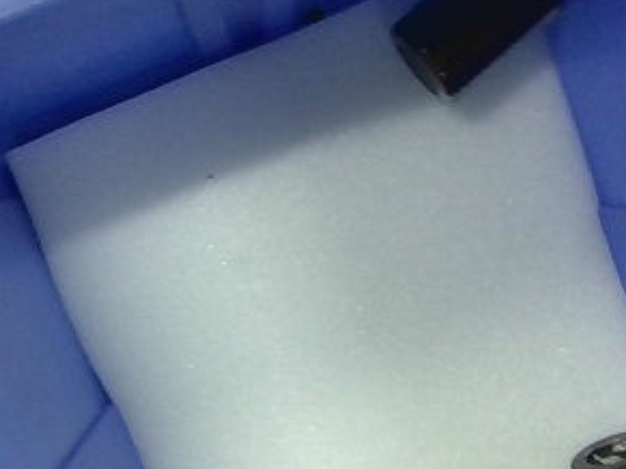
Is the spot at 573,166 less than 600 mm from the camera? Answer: Yes
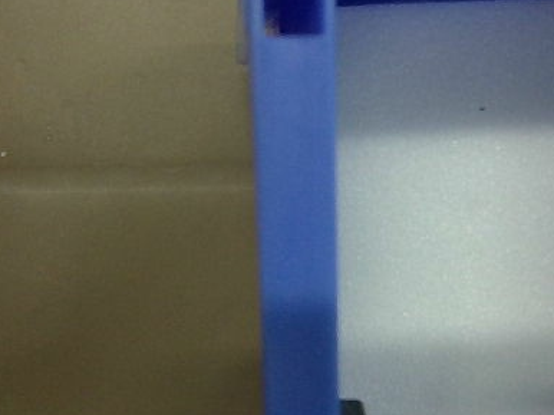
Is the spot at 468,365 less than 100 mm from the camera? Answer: No
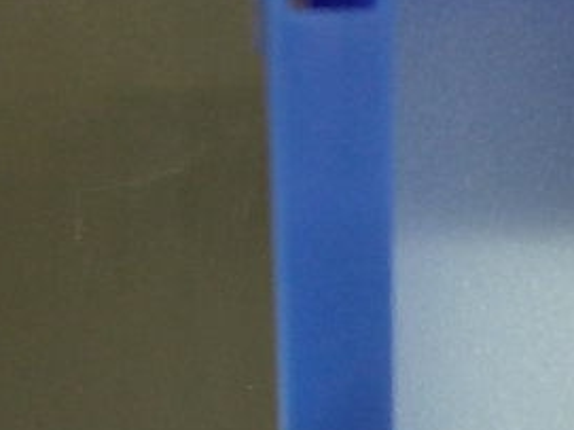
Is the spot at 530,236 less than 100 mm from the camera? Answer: No
